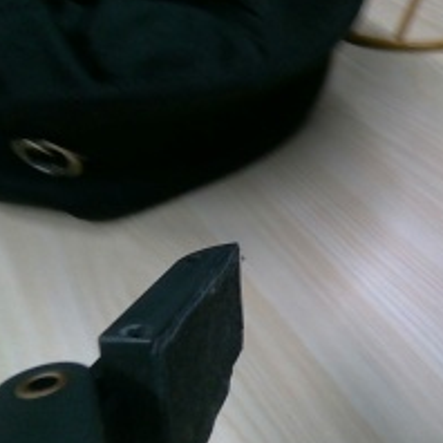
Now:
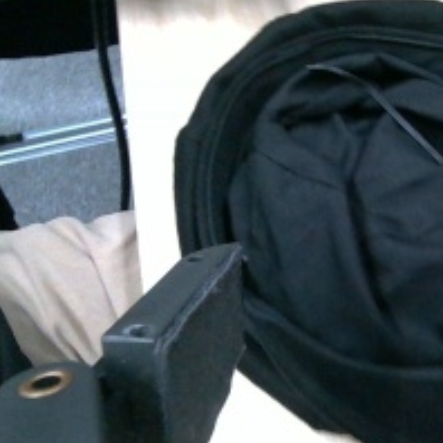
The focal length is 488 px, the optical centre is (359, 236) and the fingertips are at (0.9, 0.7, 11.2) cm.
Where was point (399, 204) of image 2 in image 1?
[127, 36]
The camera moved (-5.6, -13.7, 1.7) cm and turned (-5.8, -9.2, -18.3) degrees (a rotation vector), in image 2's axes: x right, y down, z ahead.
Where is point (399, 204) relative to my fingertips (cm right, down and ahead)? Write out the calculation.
Match in image 1: (127, 36)
Lens distortion: small
Without the rotation = (127, 36) rotated by (5.8, 9.2, 18.3) degrees = (287, -64)
Disparity in y = -64 − 204 = -268 px
Pixels from centre = -64 − 236 = -300 px
Depth = (focal length × move down − pixels from centre × move ahead) ÷ disparity = (488 × (-13.7) − (-300) × 1.7) ÷ (-268) = (-6685.6 − (-510)) ÷ (-268) = -6175.6 ÷ (-268) = 23.0 cm
Right of the camera = (x − centre x) × depth ÷ focal length = (399 − 359) × 23.0 ÷ 488 = 1.9 cm
Down from the camera = (y − centre y) × depth ÷ focal length = (204 − 236) × 23.0 ÷ 488 = -1.5 cm
From the fingertips = (right, down, depth) − fingertips = (1.9, -1.5, 23.0) − (0.9, 0.7, 11.2) = (1.0, -2.2, 11.8) cm
Would the fingertips close on that exact spot? no
